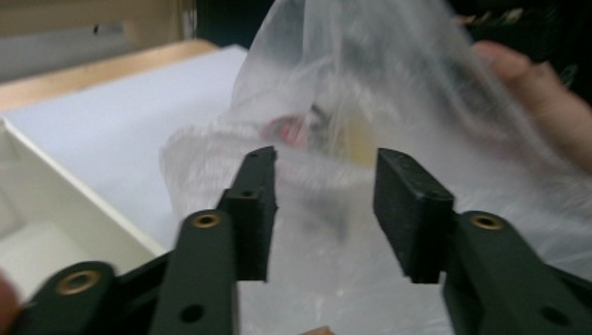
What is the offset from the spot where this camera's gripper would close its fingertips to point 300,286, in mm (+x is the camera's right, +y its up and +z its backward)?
(-6, -76, -99)

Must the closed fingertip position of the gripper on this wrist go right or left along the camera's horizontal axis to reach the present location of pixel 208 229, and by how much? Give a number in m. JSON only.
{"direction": "left", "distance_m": 0.029}

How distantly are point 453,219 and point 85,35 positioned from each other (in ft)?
8.412

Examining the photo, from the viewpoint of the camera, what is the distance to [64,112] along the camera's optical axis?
33.0 cm

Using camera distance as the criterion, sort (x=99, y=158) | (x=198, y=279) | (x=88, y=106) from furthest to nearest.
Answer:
1. (x=88, y=106)
2. (x=99, y=158)
3. (x=198, y=279)

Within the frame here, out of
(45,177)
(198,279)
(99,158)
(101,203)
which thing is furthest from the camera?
(99,158)

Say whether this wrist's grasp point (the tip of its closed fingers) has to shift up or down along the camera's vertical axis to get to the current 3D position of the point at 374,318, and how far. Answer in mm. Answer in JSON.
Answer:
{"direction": "down", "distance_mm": 92}

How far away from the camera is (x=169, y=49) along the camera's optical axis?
533 mm

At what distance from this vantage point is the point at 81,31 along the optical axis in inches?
80.08

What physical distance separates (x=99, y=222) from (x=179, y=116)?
0.706ft

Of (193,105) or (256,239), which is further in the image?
(193,105)

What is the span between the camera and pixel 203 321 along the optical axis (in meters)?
0.045

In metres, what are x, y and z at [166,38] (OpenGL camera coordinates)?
(-0.781, 0.782, -1.820)

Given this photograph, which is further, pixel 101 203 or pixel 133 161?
pixel 133 161

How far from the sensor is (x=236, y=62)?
490mm

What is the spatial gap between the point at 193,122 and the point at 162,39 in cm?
180.0

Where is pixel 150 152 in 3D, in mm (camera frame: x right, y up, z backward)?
(-148, 15, -306)

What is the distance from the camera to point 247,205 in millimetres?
75

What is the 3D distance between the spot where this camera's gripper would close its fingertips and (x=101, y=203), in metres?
0.120

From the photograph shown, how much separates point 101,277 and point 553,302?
0.079 metres

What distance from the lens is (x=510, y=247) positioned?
6.1 cm

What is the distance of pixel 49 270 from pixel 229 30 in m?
1.371

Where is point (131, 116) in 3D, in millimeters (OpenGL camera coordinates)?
(-187, 58, -344)

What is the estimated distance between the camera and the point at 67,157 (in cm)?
28.4

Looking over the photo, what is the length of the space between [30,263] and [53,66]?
6.508 ft

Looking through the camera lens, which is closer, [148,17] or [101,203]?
[101,203]

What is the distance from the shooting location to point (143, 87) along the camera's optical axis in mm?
394
